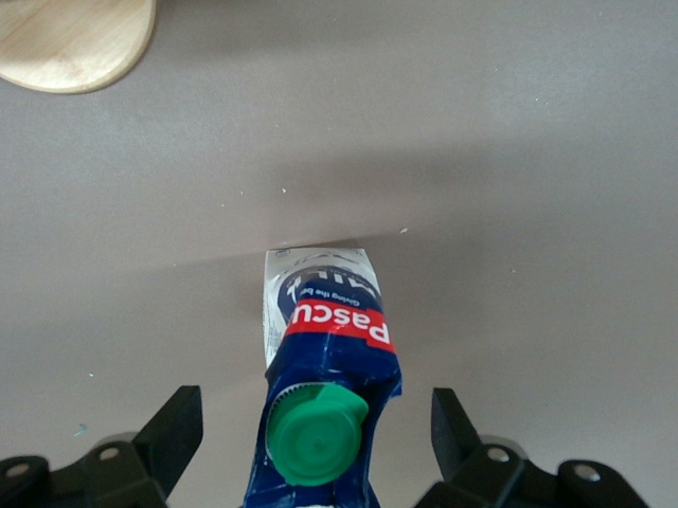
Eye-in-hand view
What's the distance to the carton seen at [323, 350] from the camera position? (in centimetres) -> ~14.3 cm
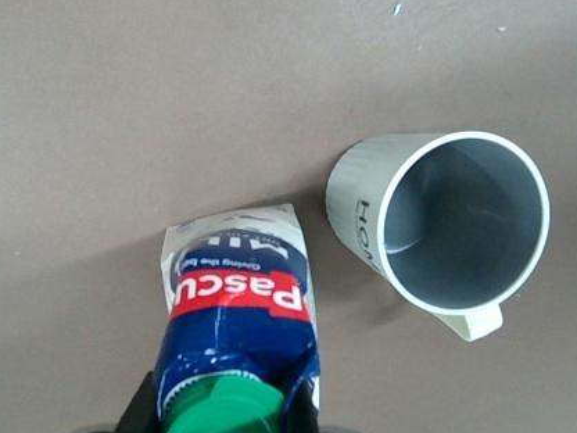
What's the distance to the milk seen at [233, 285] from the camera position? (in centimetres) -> ~16.3 cm
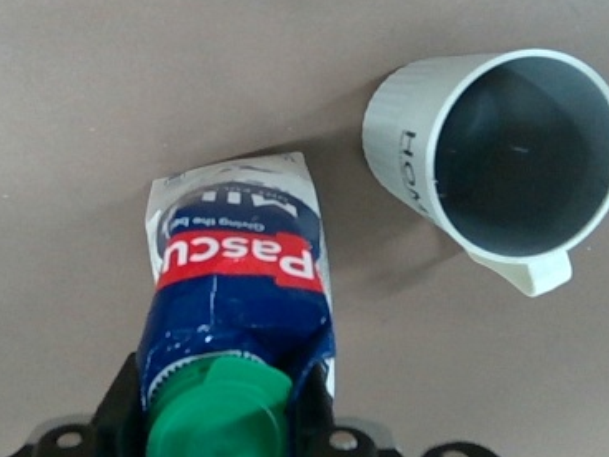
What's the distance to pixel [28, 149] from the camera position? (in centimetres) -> ~30.3 cm
